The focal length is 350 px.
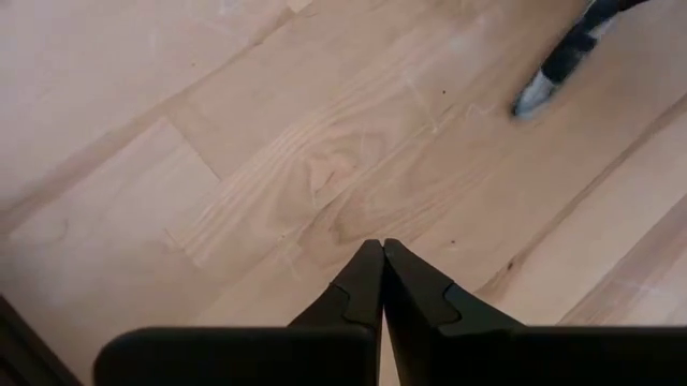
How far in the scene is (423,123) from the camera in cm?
19.9

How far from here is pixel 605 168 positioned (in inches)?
8.22

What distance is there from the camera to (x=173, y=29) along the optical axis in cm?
18.8

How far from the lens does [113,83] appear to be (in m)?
0.183

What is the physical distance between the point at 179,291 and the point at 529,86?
0.230 m

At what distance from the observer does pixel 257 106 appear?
0.623 ft

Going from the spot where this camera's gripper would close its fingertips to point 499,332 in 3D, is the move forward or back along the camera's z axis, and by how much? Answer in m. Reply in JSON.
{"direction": "back", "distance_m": 0.071}

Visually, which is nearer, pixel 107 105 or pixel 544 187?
pixel 107 105

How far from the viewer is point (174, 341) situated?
0.111ft

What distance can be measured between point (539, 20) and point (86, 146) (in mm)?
268

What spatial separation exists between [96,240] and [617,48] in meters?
0.322

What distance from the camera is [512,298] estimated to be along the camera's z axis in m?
0.199

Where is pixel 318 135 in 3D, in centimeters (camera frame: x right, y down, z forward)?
(-1.5, -3.4, 19.3)

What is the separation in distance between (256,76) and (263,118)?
24 millimetres

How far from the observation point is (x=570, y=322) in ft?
0.660

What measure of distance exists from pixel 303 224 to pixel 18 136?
0.501ft

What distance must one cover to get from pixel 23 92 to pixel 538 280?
298 millimetres

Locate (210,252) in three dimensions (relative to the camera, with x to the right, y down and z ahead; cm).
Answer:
(-7.2, 3.0, 18.4)

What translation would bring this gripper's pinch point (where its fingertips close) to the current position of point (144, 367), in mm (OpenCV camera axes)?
(-31, -2, -75)

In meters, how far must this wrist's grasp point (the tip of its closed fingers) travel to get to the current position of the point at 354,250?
0.082

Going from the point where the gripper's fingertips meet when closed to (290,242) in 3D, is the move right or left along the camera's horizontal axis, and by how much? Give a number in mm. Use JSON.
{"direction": "left", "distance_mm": 40}

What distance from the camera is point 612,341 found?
34 mm

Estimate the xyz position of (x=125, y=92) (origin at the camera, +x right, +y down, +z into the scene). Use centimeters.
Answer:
(-11.8, -5.5, 18.3)

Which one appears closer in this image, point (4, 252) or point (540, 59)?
point (4, 252)
